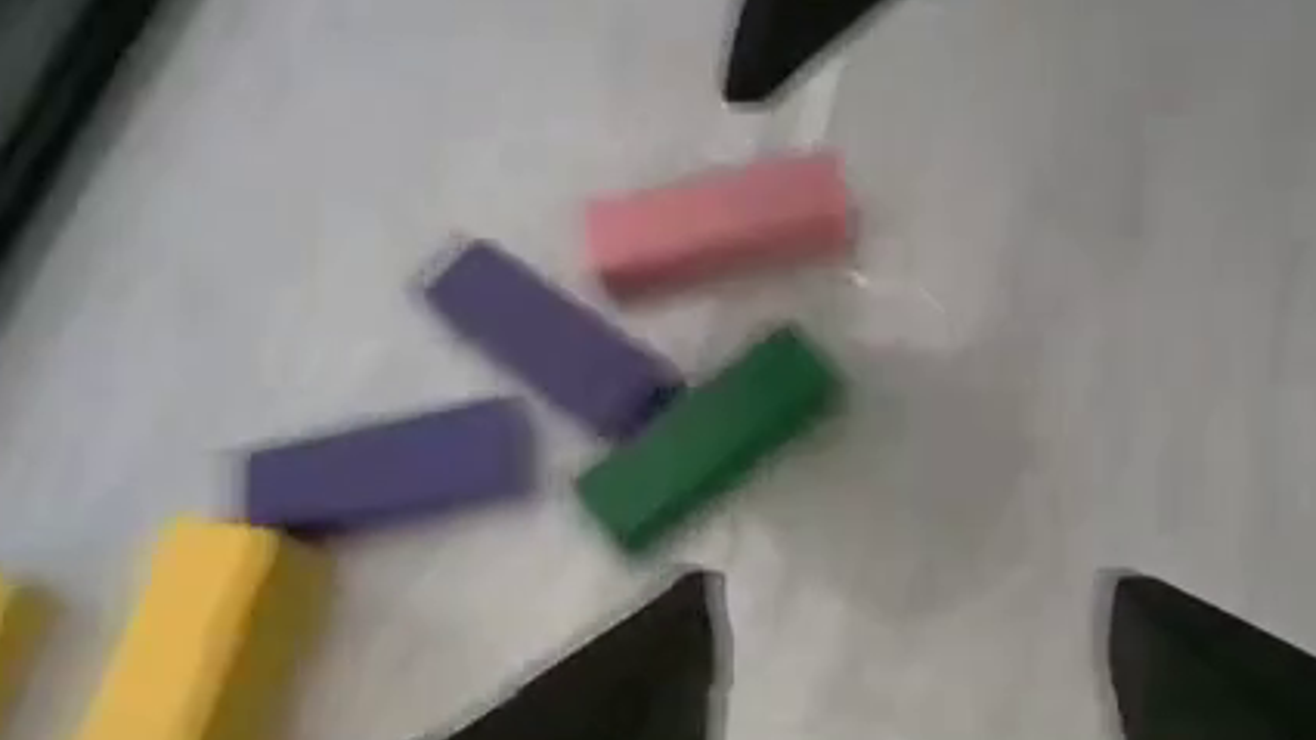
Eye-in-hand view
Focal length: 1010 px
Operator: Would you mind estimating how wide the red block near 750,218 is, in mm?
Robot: 29
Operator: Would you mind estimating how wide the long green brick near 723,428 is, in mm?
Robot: 27
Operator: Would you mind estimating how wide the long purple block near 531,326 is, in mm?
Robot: 27
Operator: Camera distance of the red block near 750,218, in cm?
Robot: 28.7
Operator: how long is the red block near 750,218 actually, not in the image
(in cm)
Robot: 7.5
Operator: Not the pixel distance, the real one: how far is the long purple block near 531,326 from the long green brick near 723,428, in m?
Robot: 0.063
